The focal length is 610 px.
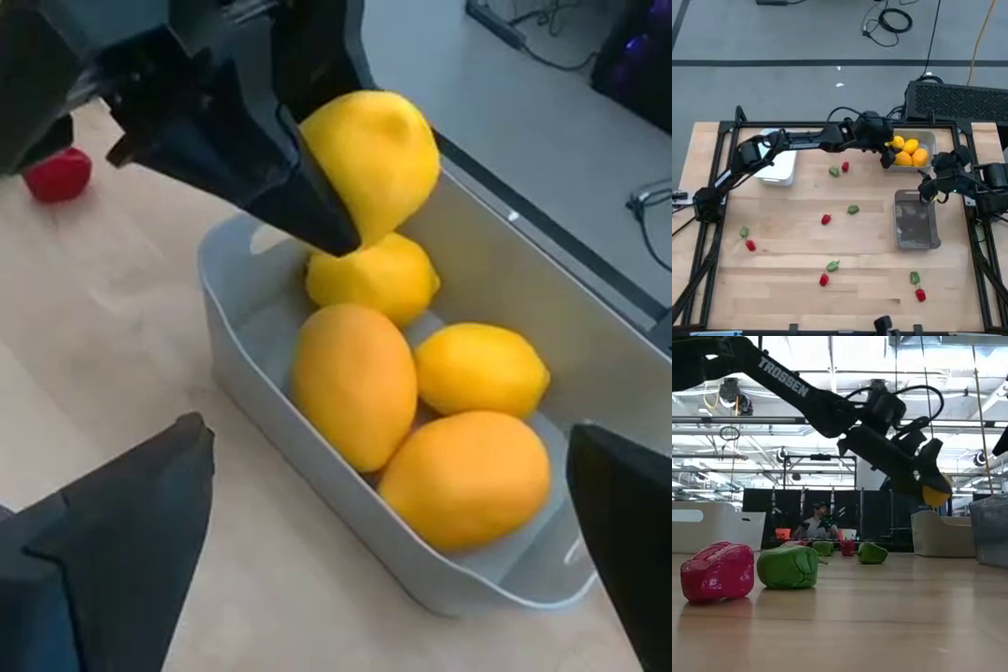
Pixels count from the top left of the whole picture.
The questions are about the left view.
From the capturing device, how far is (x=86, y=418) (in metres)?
0.276

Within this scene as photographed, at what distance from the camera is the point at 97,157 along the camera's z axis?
0.365 meters

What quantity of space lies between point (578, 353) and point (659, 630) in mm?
220

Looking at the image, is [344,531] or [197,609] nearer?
[197,609]

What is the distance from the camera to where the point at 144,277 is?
1.068ft

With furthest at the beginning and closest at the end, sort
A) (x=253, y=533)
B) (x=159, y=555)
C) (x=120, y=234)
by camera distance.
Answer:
(x=120, y=234) > (x=253, y=533) > (x=159, y=555)

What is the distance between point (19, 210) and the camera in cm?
33.3

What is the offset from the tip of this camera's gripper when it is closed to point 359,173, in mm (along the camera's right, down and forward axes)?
(-4, -73, 92)

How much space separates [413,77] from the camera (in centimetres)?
191.0

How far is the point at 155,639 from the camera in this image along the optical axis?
3.23 inches

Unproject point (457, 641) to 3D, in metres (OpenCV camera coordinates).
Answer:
(0.052, 0.129, 0.254)

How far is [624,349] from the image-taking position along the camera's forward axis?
272 mm

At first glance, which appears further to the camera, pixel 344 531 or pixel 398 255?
pixel 398 255

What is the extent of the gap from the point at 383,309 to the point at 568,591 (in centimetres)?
14.6

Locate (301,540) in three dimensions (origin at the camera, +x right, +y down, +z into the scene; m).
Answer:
(-0.015, 0.089, 0.265)

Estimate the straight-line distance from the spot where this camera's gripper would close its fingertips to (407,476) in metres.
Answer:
0.141

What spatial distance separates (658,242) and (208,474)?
1889mm

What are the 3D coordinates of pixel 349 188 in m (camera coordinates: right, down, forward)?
(0.005, -0.050, 0.203)

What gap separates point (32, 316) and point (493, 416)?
8.86 inches

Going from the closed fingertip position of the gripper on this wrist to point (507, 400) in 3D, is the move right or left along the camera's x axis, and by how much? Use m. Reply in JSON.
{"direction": "right", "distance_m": 0.066}

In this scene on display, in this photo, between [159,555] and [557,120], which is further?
[557,120]

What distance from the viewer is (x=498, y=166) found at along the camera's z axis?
1.749 metres

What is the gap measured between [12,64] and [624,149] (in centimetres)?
212.3

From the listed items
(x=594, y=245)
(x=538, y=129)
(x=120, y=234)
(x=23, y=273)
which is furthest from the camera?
(x=538, y=129)

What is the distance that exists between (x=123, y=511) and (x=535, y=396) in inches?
9.52

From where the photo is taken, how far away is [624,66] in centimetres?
200.4

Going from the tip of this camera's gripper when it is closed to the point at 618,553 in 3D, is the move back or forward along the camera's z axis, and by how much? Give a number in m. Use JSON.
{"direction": "back", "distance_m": 0.018}
